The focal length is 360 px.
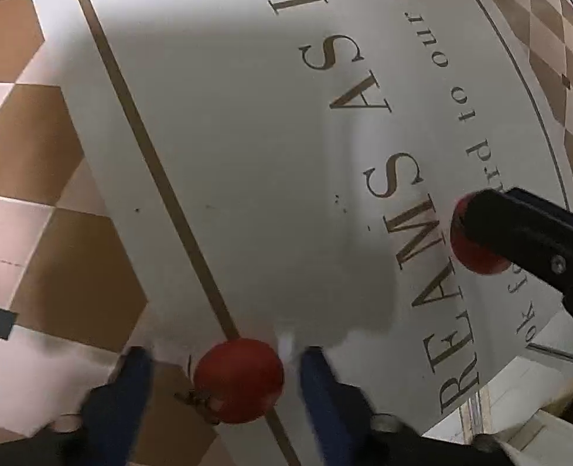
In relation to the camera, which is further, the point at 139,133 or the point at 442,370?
the point at 442,370

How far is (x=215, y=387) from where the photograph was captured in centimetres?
11.4

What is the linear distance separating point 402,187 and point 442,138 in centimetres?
3.4

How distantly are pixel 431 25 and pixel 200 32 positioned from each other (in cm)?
11.5

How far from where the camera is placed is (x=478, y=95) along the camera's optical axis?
0.16 meters

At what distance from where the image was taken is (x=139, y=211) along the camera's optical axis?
0.12 metres

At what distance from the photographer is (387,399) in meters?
0.14

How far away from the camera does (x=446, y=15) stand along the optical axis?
154mm

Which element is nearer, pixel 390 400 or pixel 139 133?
pixel 139 133

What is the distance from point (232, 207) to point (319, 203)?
3.2 cm

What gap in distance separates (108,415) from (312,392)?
58 mm

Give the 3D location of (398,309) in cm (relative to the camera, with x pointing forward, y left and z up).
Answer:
(13.9, -4.6, -3.0)

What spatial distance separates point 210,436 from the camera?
121mm

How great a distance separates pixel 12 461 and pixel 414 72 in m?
0.19

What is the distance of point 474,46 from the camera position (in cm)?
15.8

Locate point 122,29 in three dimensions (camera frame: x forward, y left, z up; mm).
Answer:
(115, 60, 83)

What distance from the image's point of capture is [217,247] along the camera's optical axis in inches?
4.81

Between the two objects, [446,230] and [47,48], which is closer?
[47,48]

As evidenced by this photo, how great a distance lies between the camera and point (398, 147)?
0.461 feet

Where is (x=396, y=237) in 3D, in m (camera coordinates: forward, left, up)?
(0.140, -0.044, -0.001)

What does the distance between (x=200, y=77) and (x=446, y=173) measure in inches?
4.29
